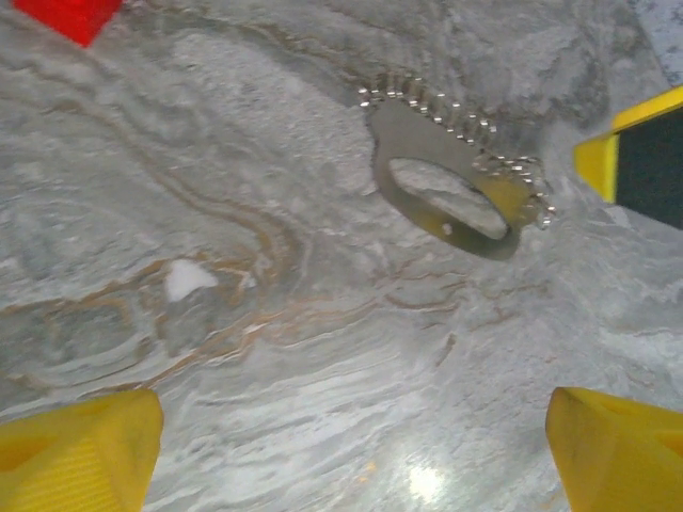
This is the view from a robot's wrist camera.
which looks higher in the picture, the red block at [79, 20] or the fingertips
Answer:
In the picture, the red block at [79, 20] appears higher than the fingertips.
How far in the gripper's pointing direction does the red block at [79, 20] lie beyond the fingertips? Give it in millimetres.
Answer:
137 millimetres or so.
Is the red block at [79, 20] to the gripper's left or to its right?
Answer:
Left, as far as I can tell.
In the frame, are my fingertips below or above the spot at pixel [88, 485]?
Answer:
The fingertips appear above the spot at pixel [88, 485] in the frame.
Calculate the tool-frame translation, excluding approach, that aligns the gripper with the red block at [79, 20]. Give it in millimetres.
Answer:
Move 119 millimetres to the left and 87 millimetres up.
